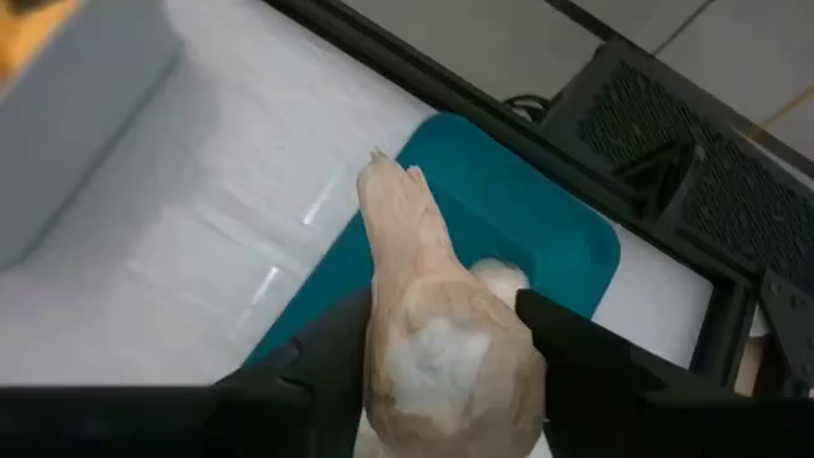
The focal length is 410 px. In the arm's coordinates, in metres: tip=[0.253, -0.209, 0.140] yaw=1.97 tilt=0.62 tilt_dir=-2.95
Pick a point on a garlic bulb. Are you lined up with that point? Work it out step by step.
Garlic bulb: pixel (426, 319)
Spot straight below the gripper: (449, 301)
Error right in the image ≈ -0.010 m
Error up in the image ≈ -0.006 m
Image right, in the arm's axes = (cos(yaw), sin(yaw)) = (cos(1.97), sin(1.97)) = (-0.389, 0.921)
Image up, in the arm's axes = (-sin(yaw), cos(yaw)) = (-0.921, -0.389)
Move = error right · image right + error up · image up = -0.010 · (-0.389, 0.921) + (-0.006) · (-0.921, -0.389) = (0.009, -0.007) m
New position = tip + move = (0.253, -0.209) + (0.009, -0.007) = (0.262, -0.216) m
Length of the move = √(0.009² + (-0.007)²) = 0.011 m
Lined up (within 0.02 m)? 0.011 < 0.02, so yes
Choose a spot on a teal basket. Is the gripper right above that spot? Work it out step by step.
Teal basket: pixel (560, 229)
Spot straight below the gripper: (449, 301)
Error right in the image ≈ 0.098 m
Error up in the image ≈ 0.053 m
Image right, in the arm's axes = (cos(yaw), sin(yaw)) = (cos(1.97), sin(1.97)) = (-0.389, 0.921)
Image up, in the arm's axes = (-sin(yaw), cos(yaw)) = (-0.921, -0.389)
Move = error right · image right + error up · image up = 0.098 · (-0.389, 0.921) + 0.053 · (-0.921, -0.389) = (-0.087, 0.070) m
New position = tip + move = (0.253, -0.209) + (-0.087, 0.070) = (0.166, -0.139) m
Length of the move = √((-0.087)² + 0.070²) = 0.112 m
Lined up (within 0.02 m)? 0.112 ≥ 0.02, so no
